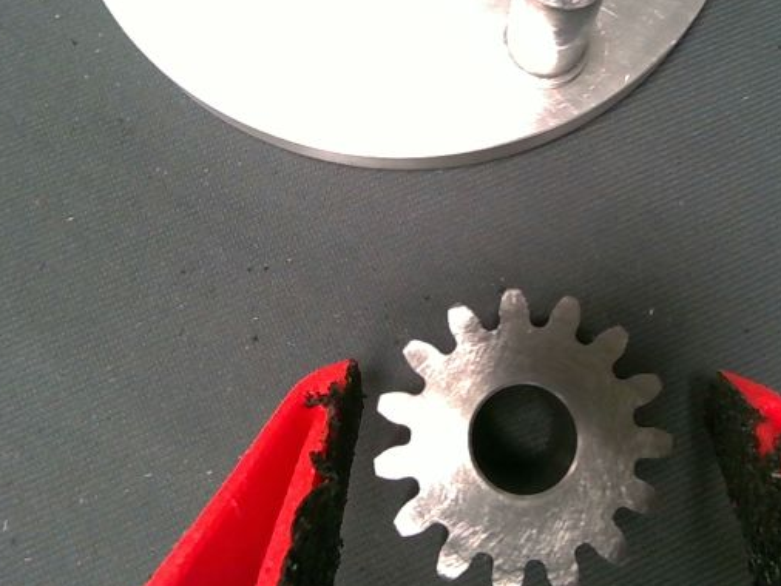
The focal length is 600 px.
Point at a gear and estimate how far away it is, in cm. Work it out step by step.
Pixel: (542, 528)
Edges: (453, 579), (578, 321)
Apparent span = sqrt((578 - 453)^2 + (579 - 321)^2) = 287 px
Real span ≈ 3.8 cm
Depth = focal length * real span / apparent span = 600 * 3.8 / 287 = 7.9 cm
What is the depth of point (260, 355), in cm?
10.6
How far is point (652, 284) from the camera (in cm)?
11.1
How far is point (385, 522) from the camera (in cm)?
10.0
